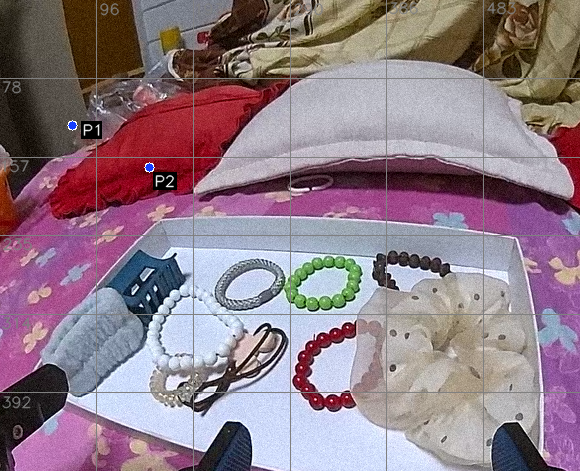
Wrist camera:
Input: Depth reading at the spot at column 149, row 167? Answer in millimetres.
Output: Approximately 550 mm
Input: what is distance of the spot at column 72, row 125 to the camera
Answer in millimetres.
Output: Approximately 1464 mm
